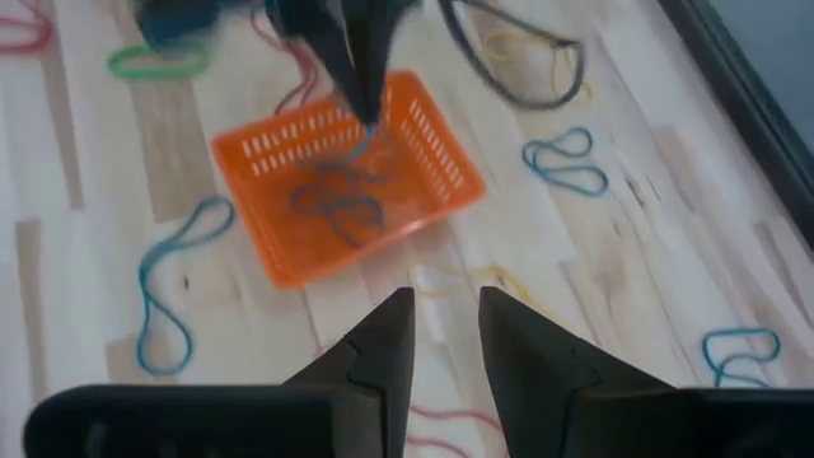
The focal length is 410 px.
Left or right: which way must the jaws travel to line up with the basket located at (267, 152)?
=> Left for the basket located at (267, 152).
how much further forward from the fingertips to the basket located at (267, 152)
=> Something like 205mm.
